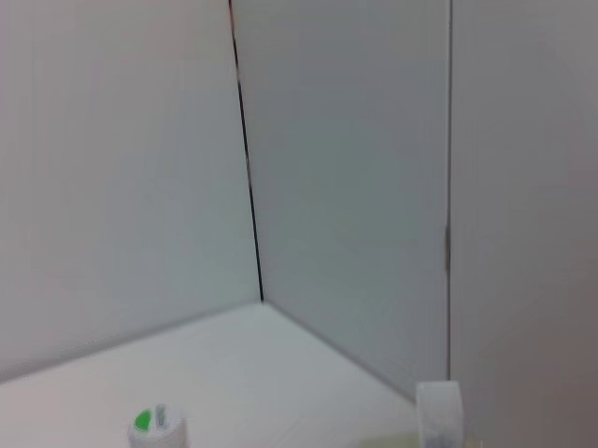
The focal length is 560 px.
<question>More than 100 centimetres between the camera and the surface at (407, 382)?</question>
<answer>no</answer>
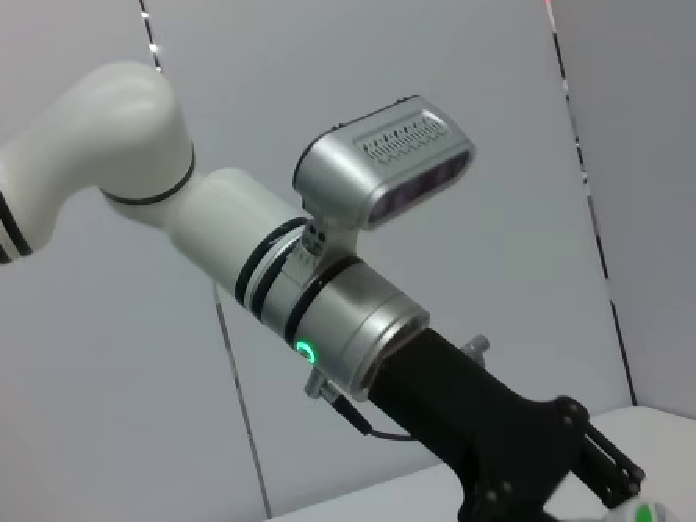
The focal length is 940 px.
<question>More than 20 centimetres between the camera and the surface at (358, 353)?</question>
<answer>yes</answer>
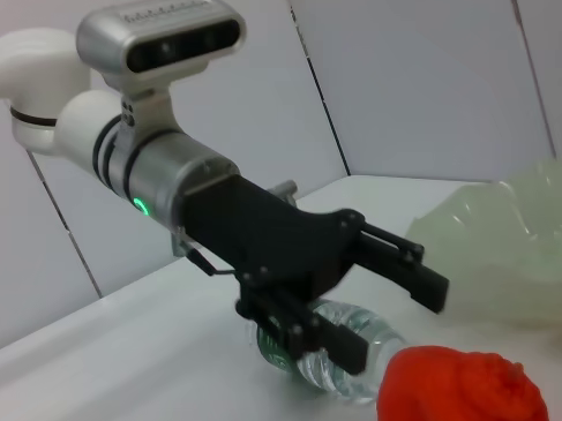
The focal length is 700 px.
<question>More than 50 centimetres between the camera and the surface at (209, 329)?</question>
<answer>yes</answer>
